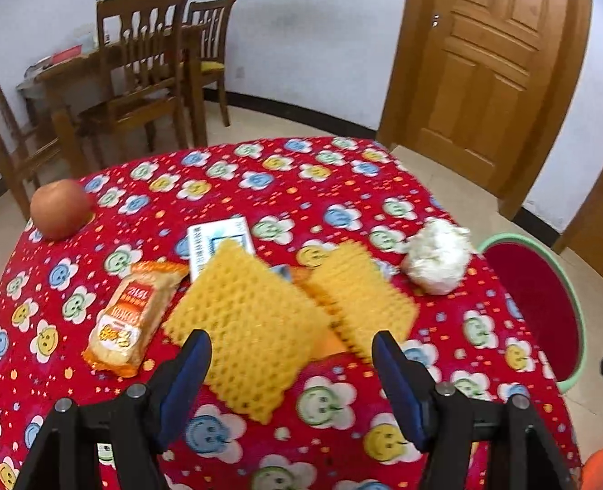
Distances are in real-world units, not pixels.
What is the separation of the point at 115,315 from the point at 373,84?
1.677m

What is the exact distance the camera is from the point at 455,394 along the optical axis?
66 millimetres

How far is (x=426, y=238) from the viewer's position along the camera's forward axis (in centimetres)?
21.7

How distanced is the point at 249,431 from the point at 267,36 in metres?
2.056

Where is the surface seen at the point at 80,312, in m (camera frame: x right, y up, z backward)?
(-0.183, -0.053, -0.173)

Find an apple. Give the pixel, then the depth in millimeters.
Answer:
(60, 209), 211 millimeters

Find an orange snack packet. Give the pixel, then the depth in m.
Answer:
(133, 315), 0.161 m

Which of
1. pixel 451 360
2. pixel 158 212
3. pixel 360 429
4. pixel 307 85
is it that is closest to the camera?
pixel 360 429

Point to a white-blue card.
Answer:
[214, 240]

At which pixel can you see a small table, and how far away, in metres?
(195, 105), 1.247 metres

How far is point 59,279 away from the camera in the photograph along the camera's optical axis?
0.193 metres

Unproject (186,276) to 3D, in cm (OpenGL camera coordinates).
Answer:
(-9.3, -2.4, -21.1)

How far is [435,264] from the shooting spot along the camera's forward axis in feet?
0.659

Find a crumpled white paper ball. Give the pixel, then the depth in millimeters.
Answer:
[436, 256], 202 millimeters

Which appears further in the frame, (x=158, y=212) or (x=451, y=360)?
(x=158, y=212)

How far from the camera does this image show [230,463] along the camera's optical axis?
121 mm

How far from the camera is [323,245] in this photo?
0.819 ft

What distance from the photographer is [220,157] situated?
1.135 ft

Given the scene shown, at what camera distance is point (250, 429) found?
0.138 m

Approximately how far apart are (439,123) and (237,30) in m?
1.547

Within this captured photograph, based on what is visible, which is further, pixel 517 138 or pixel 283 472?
pixel 517 138

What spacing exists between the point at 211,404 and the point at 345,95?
1.759 m
